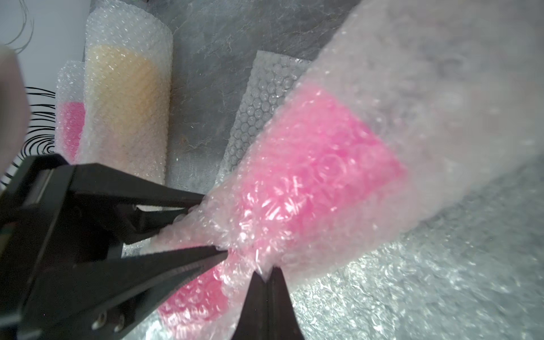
In this image, the depth of the surface at (54, 60) is roughly 20.4 in.
Seen from the camera, the surface at (47, 238) lies at a depth of 3.3 in.
Seen from the camera, the surface at (283, 31) lies at a depth of 8.2 in.
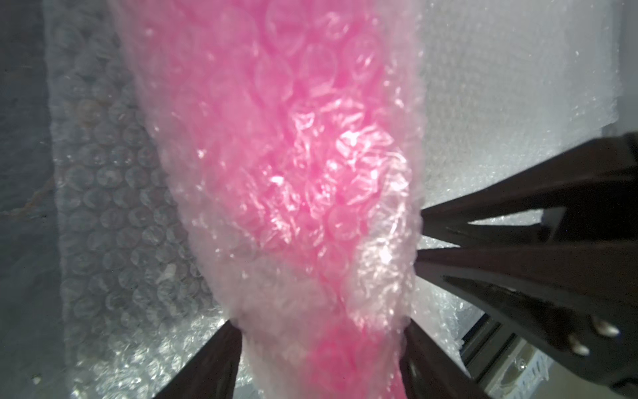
In this image, the depth of the surface at (119, 230) is roughly 4.2 in.
Seen from the camera, the surface at (71, 345) lies at a depth of 4.0 in.
Seen from the camera, the surface at (56, 299) lies at a depth of 3.9 in.
